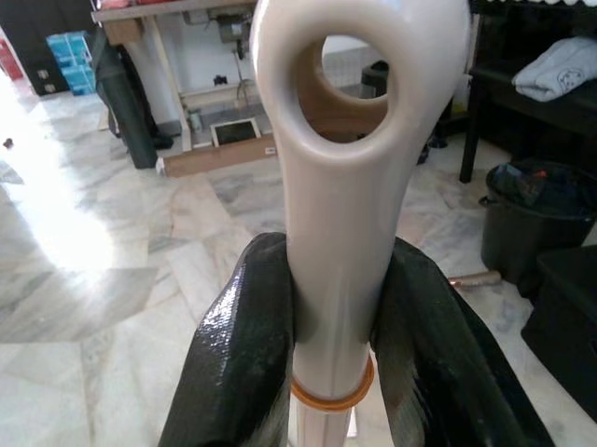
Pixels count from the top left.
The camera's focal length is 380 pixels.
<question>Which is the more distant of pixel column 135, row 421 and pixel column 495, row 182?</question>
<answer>pixel column 495, row 182</answer>
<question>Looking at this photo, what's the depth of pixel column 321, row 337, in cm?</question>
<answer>8.4</answer>
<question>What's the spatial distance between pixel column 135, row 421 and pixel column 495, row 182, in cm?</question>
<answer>105.5</answer>
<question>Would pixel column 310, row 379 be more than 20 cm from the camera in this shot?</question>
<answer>Nope.</answer>
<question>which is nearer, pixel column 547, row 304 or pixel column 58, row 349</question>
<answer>pixel column 547, row 304</answer>
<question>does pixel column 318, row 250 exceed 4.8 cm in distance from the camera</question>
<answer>Yep.</answer>
